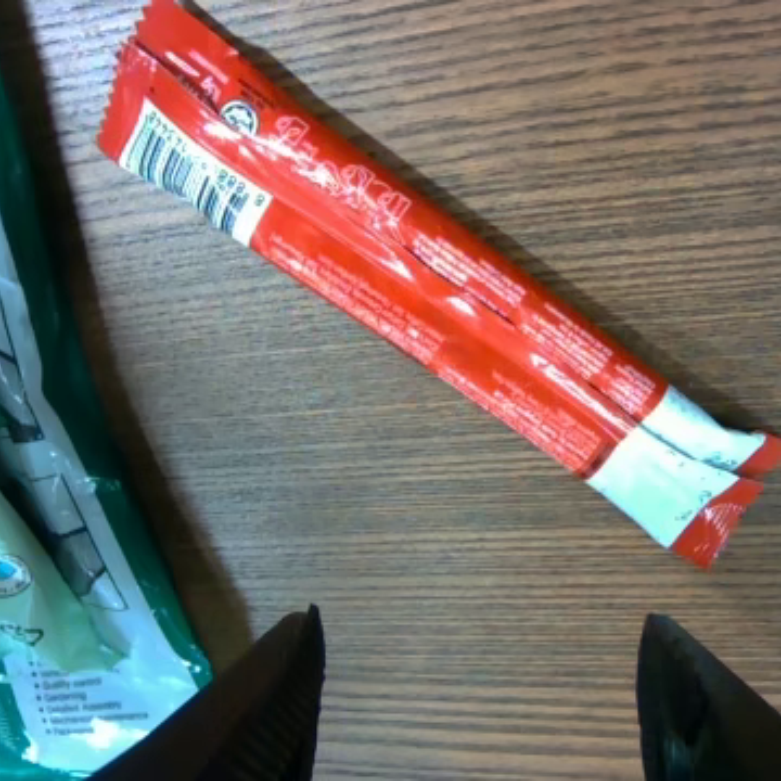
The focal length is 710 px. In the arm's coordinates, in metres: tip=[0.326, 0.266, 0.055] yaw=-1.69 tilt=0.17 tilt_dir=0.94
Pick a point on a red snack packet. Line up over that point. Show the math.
Red snack packet: at (170, 139)
Where the gripper would land: (525, 446)
Gap right in the picture ≈ -0.069 m
Gap up in the picture ≈ 0.064 m
Picture right, in the arm's axes = (cos(yaw), sin(yaw)) = (cos(-1.69), sin(-1.69)) = (-0.119, -0.993)
Picture up, in the arm's axes = (-sin(yaw), cos(yaw)) = (0.993, -0.119)
Move = gap right × picture right + gap up × picture up = -0.069 × (-0.119, -0.993) + 0.064 × (0.993, -0.119) = (0.072, 0.061) m
New position = tip + move = (0.326, 0.266) + (0.072, 0.061) = (0.398, 0.327) m
Distance to move = √(0.072² + 0.061²) = 0.094 m
Lined up before the move (within 0.02 m)? 0.094 ≥ 0.02, so no
